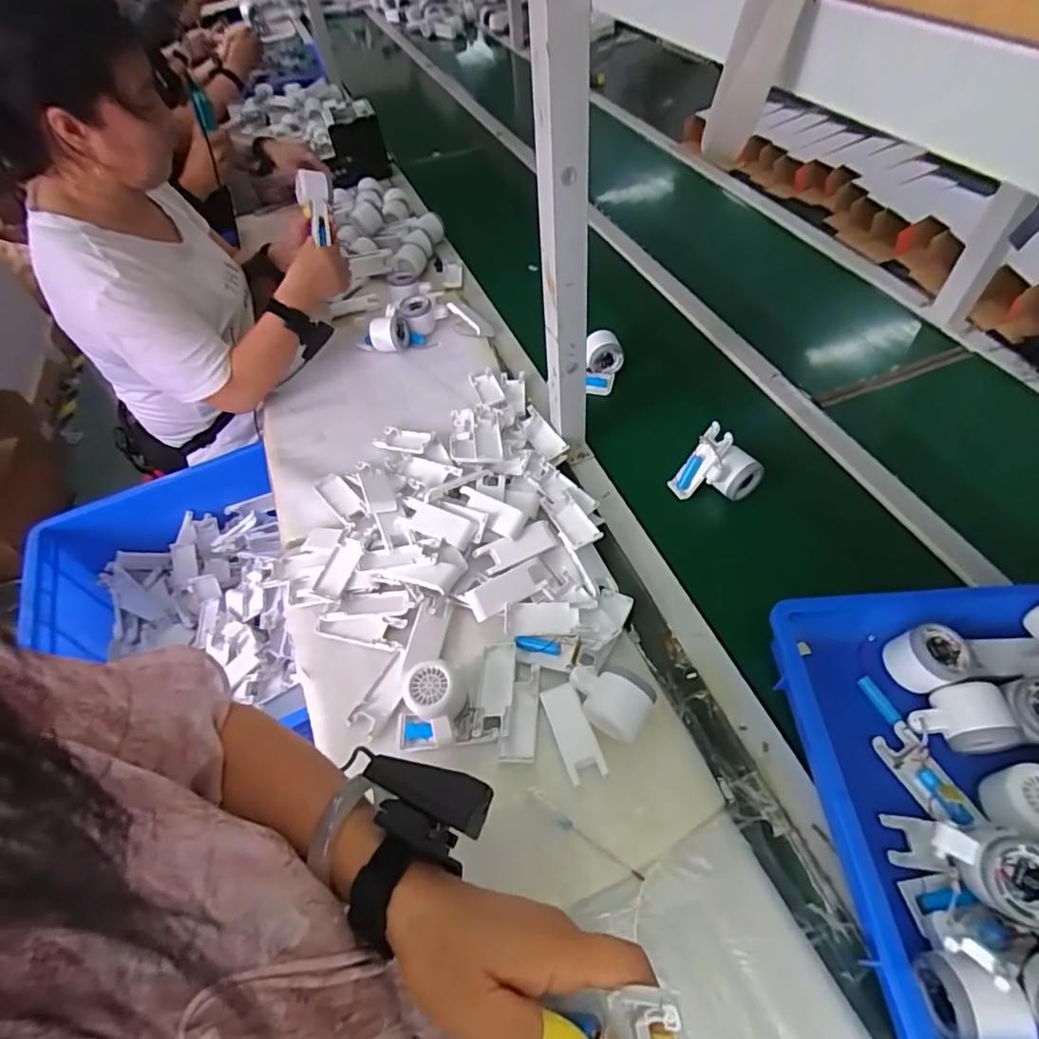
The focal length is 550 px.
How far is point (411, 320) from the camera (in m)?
0.975
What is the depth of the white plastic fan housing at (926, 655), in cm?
56.2
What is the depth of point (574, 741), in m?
0.561
